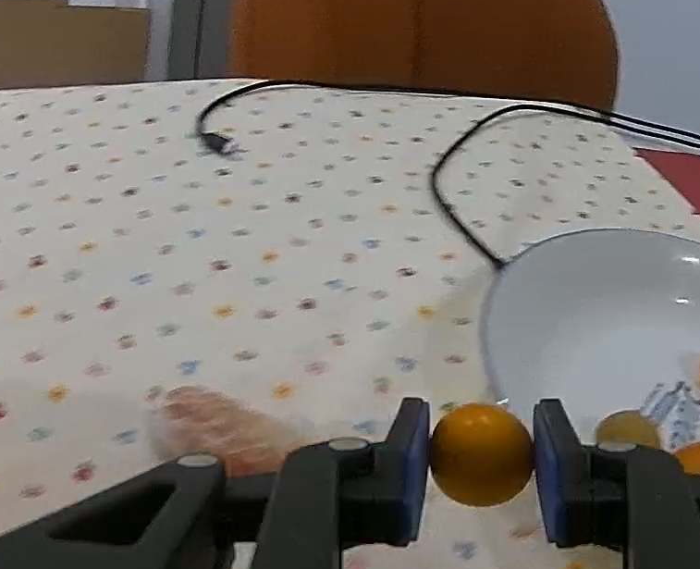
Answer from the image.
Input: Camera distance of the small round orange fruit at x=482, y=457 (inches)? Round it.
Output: Depth: 5 inches.
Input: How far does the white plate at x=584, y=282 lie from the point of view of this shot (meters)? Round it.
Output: 0.29 meters, roughly.
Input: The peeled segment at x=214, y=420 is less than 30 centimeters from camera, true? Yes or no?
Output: yes
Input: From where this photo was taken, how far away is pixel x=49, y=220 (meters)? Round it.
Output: Somewhere near 0.31 meters.
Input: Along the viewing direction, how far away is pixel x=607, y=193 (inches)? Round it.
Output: Its depth is about 17 inches.
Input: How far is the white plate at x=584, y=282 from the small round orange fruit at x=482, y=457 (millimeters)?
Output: They're about 189 millimeters apart.
